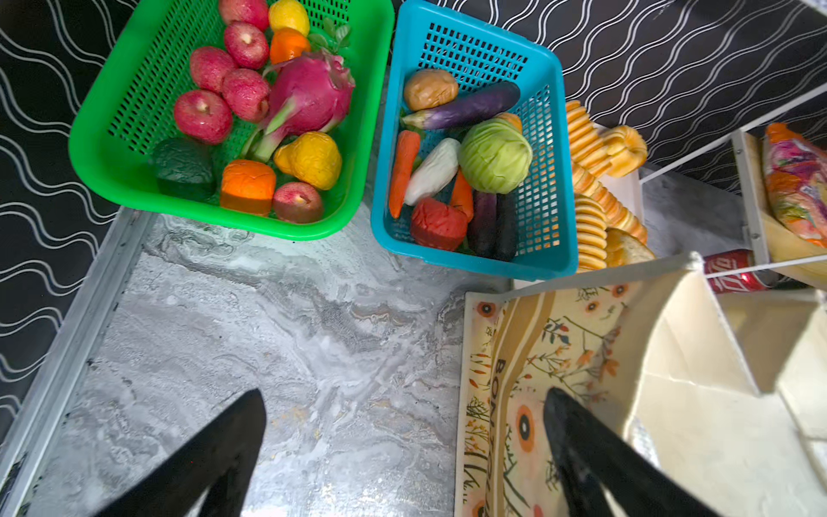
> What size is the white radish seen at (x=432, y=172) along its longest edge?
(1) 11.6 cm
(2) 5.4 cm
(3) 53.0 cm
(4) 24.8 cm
1
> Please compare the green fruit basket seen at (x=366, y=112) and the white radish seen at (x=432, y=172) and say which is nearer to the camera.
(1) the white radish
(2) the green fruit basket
2
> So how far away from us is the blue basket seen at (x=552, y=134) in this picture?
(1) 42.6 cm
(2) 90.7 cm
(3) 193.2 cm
1
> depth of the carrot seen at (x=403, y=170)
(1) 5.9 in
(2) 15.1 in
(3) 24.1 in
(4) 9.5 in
2
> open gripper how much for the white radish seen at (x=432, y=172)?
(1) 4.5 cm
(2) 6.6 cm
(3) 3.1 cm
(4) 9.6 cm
1
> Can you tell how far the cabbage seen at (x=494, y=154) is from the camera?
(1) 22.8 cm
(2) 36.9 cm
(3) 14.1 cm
2
